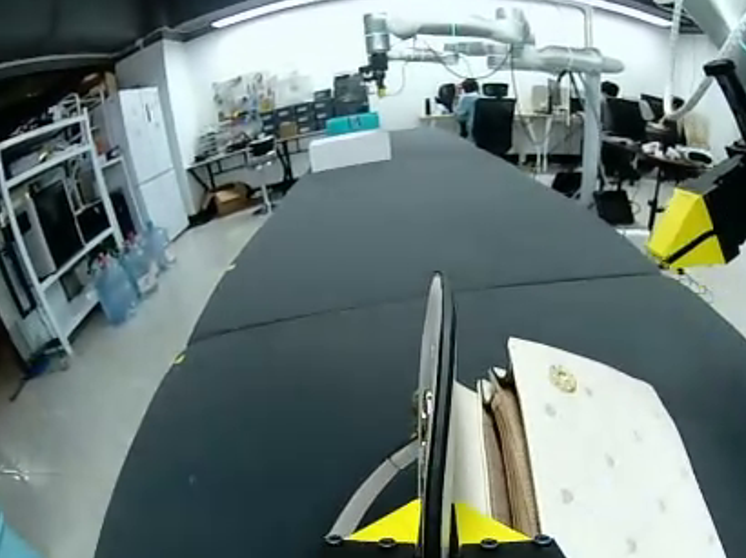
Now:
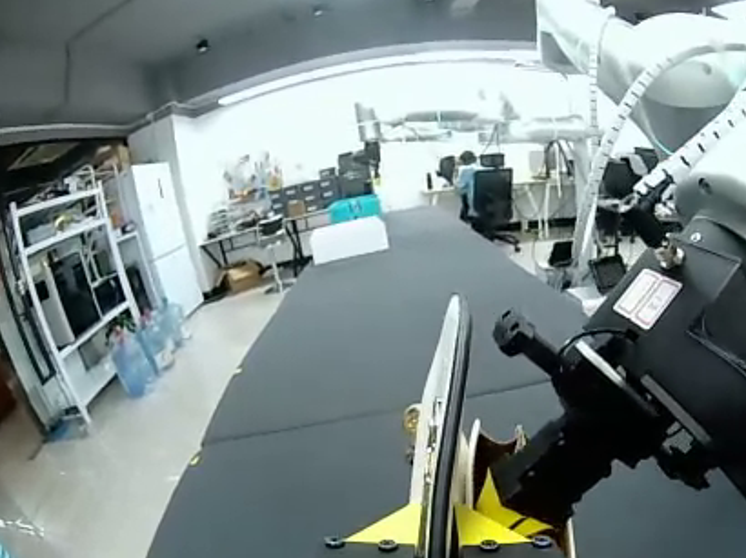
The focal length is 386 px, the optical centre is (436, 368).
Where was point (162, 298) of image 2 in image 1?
[147, 223]
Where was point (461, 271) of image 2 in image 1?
[470, 181]
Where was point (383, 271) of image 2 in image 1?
[383, 181]
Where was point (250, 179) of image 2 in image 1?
[241, 101]
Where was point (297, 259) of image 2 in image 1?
[287, 180]
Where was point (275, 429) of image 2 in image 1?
[269, 325]
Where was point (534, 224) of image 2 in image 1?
[532, 157]
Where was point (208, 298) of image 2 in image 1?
[193, 222]
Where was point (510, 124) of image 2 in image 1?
[524, 48]
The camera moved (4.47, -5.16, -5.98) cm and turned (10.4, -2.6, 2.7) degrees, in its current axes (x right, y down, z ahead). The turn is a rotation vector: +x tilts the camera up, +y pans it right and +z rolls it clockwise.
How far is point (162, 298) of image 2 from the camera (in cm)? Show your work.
Same point in image 1: (147, 223)
Lens distortion: too large to triangulate
Depth ≈ 347.3 cm
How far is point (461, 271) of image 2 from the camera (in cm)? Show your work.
Same point in image 1: (470, 181)
Lens distortion: too large to triangulate
Depth ≈ 105.8 cm
